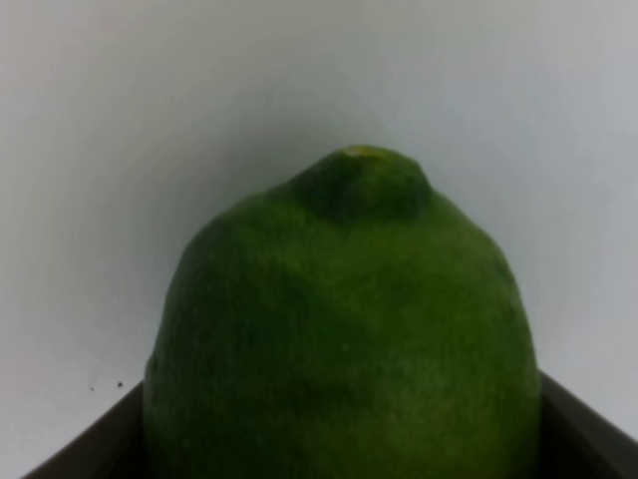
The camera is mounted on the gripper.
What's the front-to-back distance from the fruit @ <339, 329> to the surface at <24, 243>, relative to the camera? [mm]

51 millimetres

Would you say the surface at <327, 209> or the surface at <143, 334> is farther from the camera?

The surface at <143, 334>

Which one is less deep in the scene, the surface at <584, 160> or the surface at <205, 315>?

The surface at <205, 315>

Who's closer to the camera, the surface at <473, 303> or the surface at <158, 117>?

The surface at <473, 303>

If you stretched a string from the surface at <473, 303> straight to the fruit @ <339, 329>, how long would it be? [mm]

19 millimetres

